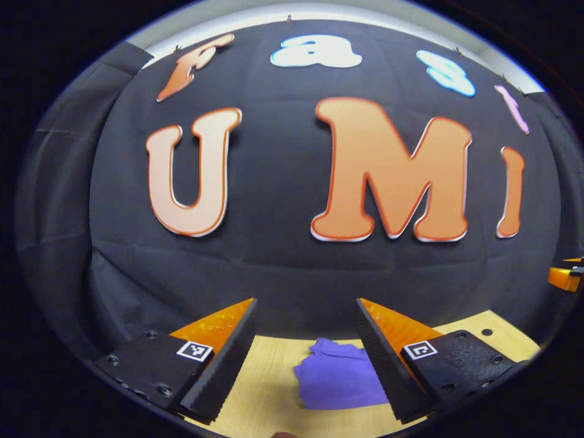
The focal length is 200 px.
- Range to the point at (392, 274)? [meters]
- I'd say 0.282 m.
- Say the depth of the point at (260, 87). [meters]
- Around 0.250 m.
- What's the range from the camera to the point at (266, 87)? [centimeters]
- Somewhere near 24.9 cm.
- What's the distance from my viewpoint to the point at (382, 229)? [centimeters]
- Looks like 27.0 cm.
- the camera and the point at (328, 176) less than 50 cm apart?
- yes
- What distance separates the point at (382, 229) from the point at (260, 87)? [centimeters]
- I'd say 32.6 cm.
